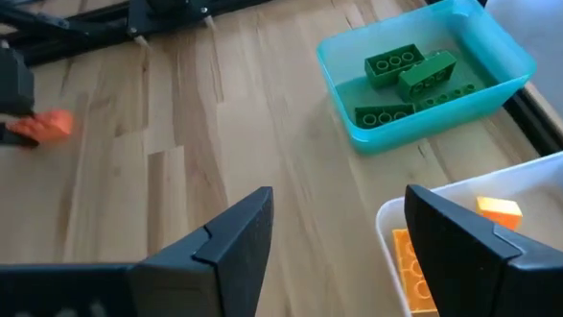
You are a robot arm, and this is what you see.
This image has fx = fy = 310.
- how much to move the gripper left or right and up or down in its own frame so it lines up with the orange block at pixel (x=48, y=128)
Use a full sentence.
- Aligning the claw with the orange block at pixel (x=48, y=128) in the end effector's frame takes 339 mm to the left and 58 mm down.
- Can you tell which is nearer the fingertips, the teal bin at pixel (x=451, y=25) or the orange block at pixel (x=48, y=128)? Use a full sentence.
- Of the teal bin and the orange block at pixel (x=48, y=128), the manipulator's fingertips sit nearer to the teal bin.
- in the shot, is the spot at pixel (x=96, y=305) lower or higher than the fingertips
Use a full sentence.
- The spot at pixel (x=96, y=305) is lower in the shot.
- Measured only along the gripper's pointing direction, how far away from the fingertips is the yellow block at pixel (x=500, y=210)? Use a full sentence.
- Along the gripper's pointing direction, the yellow block at pixel (x=500, y=210) lies ahead of the fingertips by 126 mm.
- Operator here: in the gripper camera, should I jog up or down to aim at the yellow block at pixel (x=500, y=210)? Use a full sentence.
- In image space, the end effector points at the yellow block at pixel (x=500, y=210) after moving down.
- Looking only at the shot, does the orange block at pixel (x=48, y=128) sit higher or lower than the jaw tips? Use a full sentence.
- The orange block at pixel (x=48, y=128) is higher in the shot.
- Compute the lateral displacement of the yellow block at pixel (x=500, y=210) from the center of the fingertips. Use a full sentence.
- The horizontal offset in the image from the tool tip to the yellow block at pixel (x=500, y=210) is 145 mm to the right.
